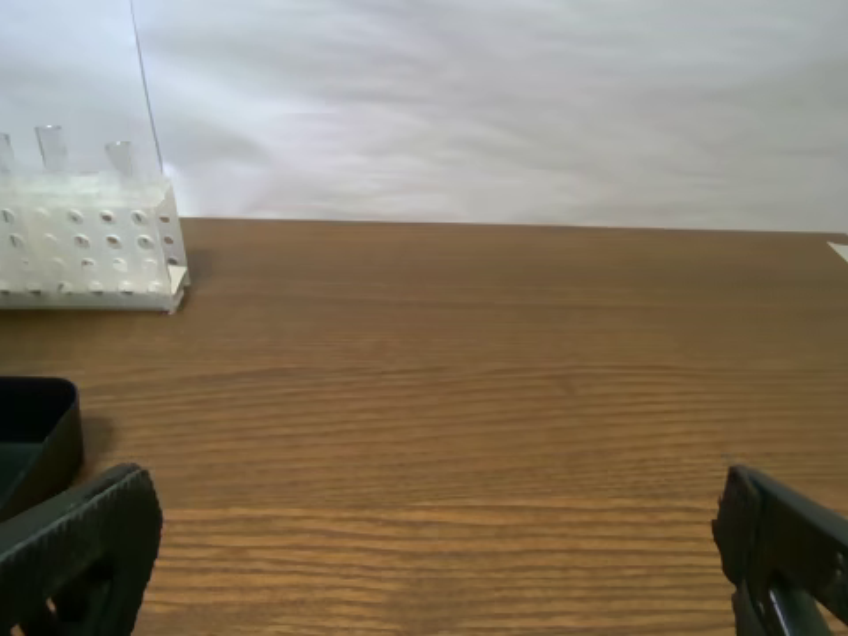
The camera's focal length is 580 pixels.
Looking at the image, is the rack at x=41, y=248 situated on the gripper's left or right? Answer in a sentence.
Relative to the gripper, the rack at x=41, y=248 is on the left.

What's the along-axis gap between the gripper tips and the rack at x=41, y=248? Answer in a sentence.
The forward distance from the fingertips along the approach axis to the rack at x=41, y=248 is 11.6 in.

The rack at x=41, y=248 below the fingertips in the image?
No.

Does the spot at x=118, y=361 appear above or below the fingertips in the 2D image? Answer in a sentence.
The spot at x=118, y=361 appears above the fingertips in the 2D image.

